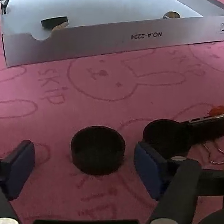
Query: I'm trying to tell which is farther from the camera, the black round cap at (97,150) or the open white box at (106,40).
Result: the open white box
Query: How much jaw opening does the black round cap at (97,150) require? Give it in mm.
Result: around 32 mm
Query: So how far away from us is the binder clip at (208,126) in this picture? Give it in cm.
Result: around 17.3 cm
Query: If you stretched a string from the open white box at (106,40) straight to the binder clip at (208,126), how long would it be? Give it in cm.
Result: around 13.6 cm
